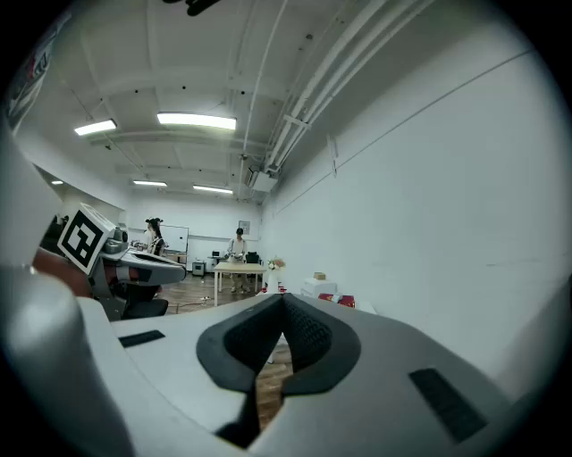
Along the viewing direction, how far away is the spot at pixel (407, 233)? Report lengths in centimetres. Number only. 76
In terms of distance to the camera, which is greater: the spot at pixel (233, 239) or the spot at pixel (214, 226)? spot at pixel (214, 226)
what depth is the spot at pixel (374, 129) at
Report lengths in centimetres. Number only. 101
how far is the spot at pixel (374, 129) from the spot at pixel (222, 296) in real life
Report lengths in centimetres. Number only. 397
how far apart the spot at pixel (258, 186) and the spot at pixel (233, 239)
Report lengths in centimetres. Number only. 162
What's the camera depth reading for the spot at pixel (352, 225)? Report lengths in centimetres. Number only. 127
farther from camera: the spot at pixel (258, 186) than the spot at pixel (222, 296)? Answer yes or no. Yes.
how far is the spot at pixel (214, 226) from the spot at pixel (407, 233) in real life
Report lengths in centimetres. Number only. 575
